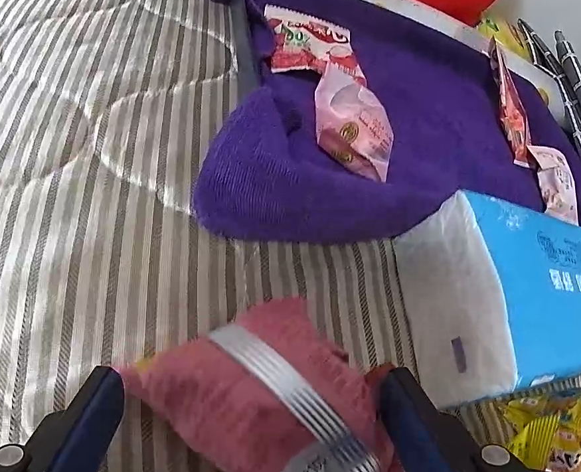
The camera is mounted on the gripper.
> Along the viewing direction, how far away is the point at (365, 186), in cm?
16.7 centimetres.
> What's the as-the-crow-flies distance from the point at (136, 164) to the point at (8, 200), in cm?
6.1 centimetres.
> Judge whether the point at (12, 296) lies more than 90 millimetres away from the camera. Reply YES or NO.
YES.
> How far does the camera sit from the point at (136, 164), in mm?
177 millimetres.
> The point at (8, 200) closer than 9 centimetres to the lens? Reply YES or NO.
NO.
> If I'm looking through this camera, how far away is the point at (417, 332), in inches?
7.1 inches.
